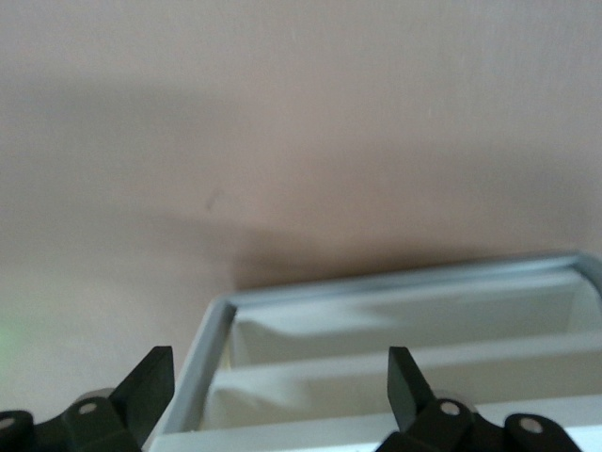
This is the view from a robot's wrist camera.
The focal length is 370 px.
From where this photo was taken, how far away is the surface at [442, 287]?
263 mm
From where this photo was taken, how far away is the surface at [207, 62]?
224 mm
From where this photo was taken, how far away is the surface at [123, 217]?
273 mm
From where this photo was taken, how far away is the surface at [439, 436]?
90 mm
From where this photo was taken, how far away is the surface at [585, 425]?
145 mm
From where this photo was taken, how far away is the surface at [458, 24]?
210 mm
